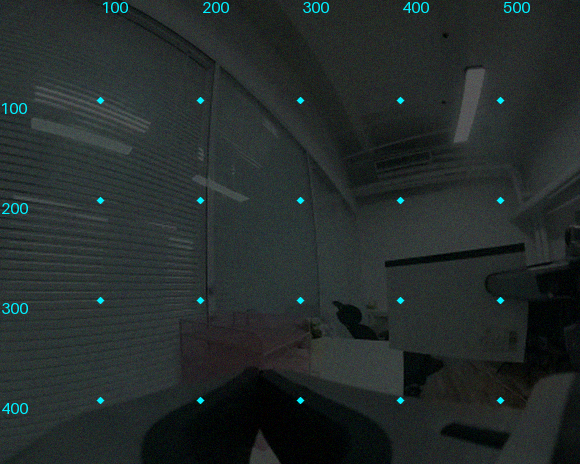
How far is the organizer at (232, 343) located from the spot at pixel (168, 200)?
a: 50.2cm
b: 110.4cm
a
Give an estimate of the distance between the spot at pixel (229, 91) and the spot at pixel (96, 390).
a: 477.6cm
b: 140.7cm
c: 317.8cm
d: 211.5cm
b
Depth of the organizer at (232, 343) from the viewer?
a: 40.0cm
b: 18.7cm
a
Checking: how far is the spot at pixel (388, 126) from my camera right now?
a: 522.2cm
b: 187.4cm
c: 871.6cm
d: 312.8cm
d
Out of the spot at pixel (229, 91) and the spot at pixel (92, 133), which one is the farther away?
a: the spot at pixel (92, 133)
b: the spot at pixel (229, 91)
b
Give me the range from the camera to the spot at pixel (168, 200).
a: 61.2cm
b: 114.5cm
a
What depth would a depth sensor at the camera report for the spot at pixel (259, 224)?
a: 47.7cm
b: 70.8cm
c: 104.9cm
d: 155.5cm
c
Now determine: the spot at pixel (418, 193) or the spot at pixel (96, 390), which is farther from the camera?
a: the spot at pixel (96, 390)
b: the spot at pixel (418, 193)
b
